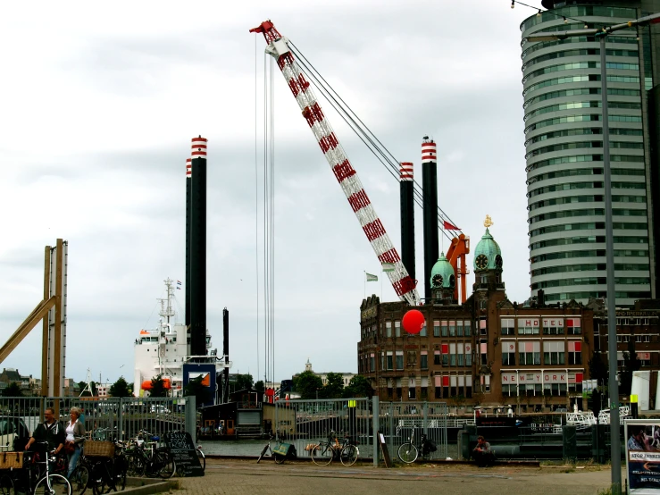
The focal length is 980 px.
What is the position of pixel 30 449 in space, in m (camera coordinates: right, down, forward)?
(-6.91, 4.67, 22.56)

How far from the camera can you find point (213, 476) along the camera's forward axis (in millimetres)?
31000

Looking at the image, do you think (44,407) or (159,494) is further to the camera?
(44,407)

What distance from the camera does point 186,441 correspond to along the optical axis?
30672 millimetres

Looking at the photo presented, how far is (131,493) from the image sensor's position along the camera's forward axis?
23.0 metres

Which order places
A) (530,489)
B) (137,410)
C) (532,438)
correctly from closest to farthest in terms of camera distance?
(530,489) → (137,410) → (532,438)

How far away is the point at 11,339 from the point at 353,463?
43.9ft

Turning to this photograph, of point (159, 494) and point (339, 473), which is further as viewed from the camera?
point (339, 473)

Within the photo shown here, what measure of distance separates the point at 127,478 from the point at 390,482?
775cm

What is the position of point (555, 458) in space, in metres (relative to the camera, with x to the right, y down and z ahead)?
(12.53, 11.76, 54.41)

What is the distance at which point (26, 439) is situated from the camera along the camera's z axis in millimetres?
24812

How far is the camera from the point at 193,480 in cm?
2919

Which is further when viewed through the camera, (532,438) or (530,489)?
(532,438)

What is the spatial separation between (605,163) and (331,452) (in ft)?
57.0

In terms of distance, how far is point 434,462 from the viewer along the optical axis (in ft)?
128

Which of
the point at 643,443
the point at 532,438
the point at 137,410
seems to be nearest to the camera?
the point at 643,443

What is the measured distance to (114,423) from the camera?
3191 centimetres

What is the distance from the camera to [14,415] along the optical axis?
3033 cm

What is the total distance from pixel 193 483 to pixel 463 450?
22.3m

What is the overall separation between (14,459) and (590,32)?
17687mm

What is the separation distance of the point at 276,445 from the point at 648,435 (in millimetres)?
19557

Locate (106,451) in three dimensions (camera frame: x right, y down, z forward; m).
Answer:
(-5.37, 4.91, 23.52)

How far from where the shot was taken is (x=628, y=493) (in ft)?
76.5
